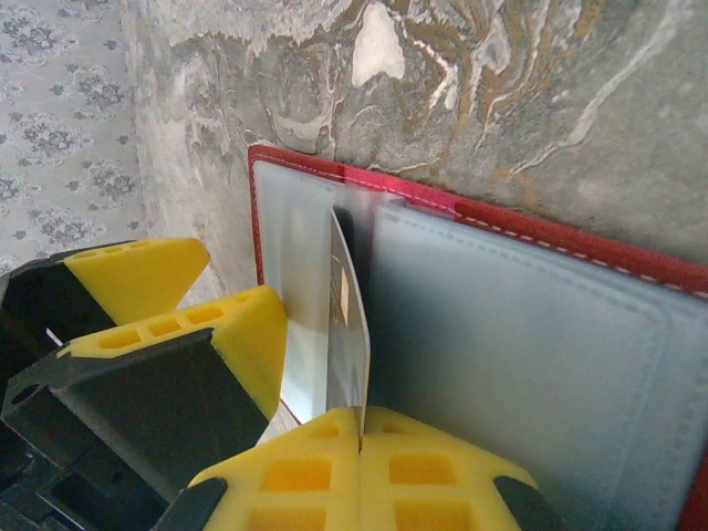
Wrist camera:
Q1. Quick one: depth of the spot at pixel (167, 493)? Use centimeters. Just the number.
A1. 11.5

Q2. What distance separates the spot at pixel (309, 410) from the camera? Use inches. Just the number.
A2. 6.2

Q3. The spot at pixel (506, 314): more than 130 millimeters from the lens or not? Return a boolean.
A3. False

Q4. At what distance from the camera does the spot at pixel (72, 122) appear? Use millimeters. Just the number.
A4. 536

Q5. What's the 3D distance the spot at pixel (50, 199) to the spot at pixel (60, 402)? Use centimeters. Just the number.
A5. 55.7

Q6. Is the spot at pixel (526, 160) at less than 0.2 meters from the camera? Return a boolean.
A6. True

